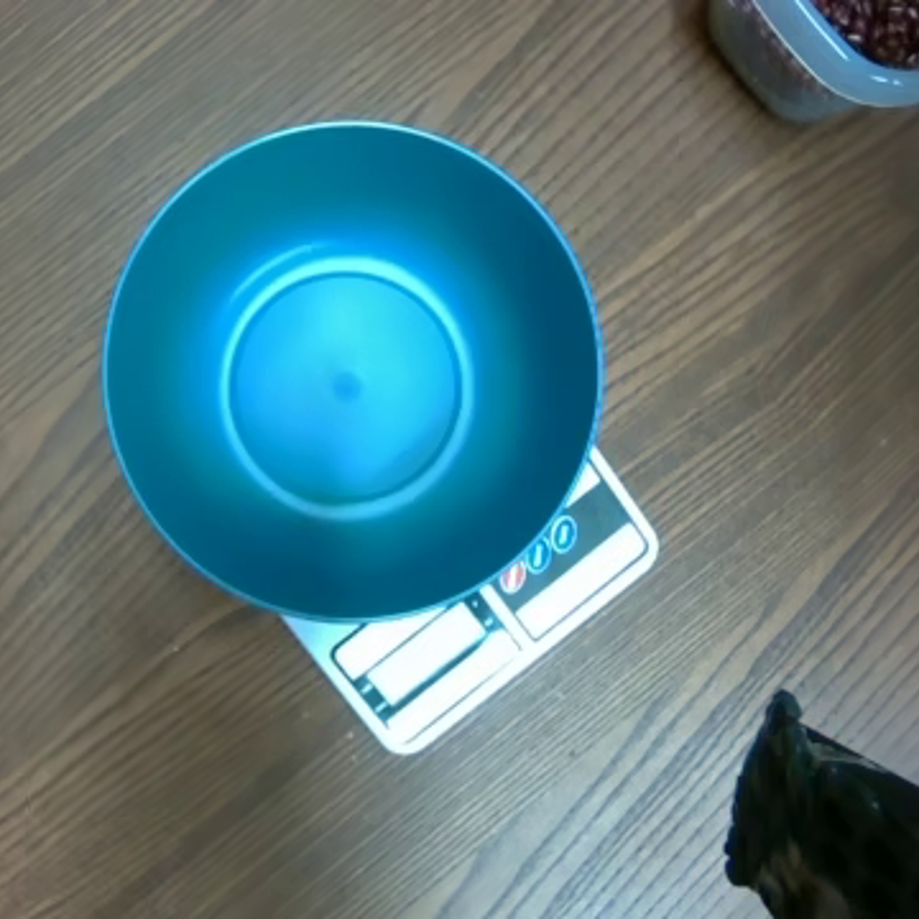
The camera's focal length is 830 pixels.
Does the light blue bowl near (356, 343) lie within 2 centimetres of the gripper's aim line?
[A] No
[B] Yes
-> A
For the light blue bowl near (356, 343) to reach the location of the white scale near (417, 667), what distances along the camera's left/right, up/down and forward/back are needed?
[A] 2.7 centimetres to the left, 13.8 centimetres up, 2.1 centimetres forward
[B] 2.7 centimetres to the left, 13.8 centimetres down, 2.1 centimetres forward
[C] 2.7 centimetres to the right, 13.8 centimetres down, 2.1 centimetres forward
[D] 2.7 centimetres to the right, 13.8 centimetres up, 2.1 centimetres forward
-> C
